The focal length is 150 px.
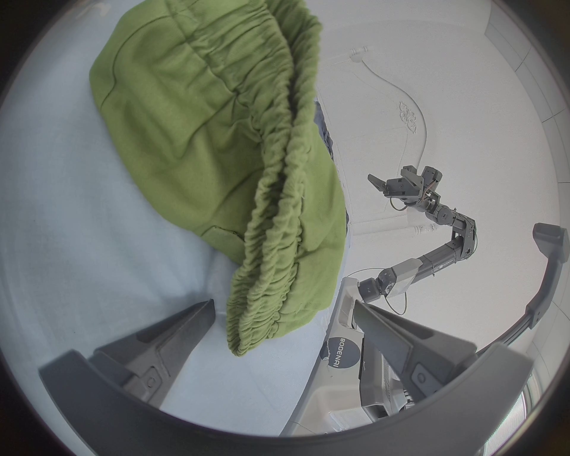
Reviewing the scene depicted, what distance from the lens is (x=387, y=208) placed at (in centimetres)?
82.4

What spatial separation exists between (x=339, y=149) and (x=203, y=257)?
1.05 meters

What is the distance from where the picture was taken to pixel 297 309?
0.327 ft

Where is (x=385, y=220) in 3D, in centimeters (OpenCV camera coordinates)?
(61.2, -4.9, 84.0)

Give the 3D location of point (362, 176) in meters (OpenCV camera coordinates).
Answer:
(0.479, -0.322, 0.863)

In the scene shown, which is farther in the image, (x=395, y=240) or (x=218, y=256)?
(x=395, y=240)

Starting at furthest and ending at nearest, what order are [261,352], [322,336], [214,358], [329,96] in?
[329,96] > [322,336] > [261,352] > [214,358]

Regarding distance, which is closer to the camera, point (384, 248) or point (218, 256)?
point (218, 256)

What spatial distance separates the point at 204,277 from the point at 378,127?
1.13 m

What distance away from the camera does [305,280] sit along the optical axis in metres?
0.09

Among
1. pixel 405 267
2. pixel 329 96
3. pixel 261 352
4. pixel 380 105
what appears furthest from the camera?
pixel 329 96

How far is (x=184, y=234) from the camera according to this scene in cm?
7.5

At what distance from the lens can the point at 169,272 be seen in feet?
0.21

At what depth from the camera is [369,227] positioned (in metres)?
0.89

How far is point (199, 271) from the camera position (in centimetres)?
8.0

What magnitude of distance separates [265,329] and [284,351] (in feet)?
0.27

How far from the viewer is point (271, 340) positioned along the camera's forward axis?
0.12m

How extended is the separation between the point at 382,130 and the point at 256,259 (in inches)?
43.73

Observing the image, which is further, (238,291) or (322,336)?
(322,336)

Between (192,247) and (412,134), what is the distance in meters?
1.17

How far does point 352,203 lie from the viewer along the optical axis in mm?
915

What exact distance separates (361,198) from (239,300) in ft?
3.22

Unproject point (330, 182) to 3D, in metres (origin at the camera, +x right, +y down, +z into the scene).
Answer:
(0.032, -0.033, 0.103)
